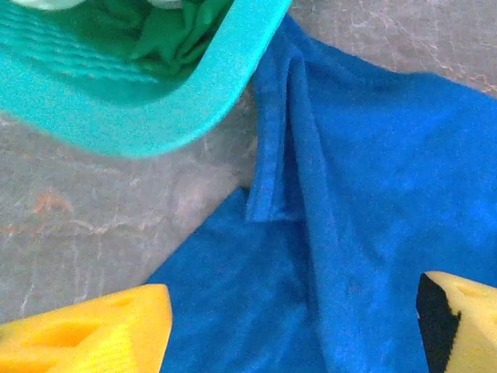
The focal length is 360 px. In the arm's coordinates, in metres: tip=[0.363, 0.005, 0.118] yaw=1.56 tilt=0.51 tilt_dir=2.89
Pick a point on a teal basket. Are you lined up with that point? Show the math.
Teal basket: at (74, 93)
Spot straight below the gripper: (269, 231)
Error right in the image ~ -0.057 m
Error up in the image ~ 0.052 m
Image right, in the arm's axes = (cos(yaw), sin(yaw)) = (cos(1.56), sin(1.56)) = (0.011, 1.000)
Image up, in the arm's axes = (-sin(yaw), cos(yaw)) = (-1.000, 0.011)
Move = error right * image right + error up * image up = -0.057 * (0.011, 1.000) + 0.052 * (-1.000, 0.011) = (-0.053, -0.056) m
New position = tip + move = (0.363, 0.005) + (-0.053, -0.056) = (0.310, -0.051) m
Distance to move = sqrt((-0.053)**2 + (-0.056)**2) = 0.077 m
Lined up (within 0.02 m)? 0.077 >= 0.02, so no
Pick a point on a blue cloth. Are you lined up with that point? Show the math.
Blue cloth: at (395, 176)
Spot straight below the gripper: (269, 231)
Error right in the image ~ 0.069 m
Error up in the image ~ 0.029 m
Image right, in the arm's axes = (cos(yaw), sin(yaw)) = (cos(1.56), sin(1.56)) = (0.011, 1.000)
Image up, in the arm's axes = (-sin(yaw), cos(yaw)) = (-1.000, 0.011)
Move = error right * image right + error up * image up = 0.069 * (0.011, 1.000) + 0.029 * (-1.000, 0.011) = (-0.028, 0.069) m
New position = tip + move = (0.363, 0.005) + (-0.028, 0.069) = (0.335, 0.074) m
Distance to move = sqrt((-0.028)**2 + 0.069**2) = 0.074 m
Lined up (within 0.02 m)? 0.074 >= 0.02, so no
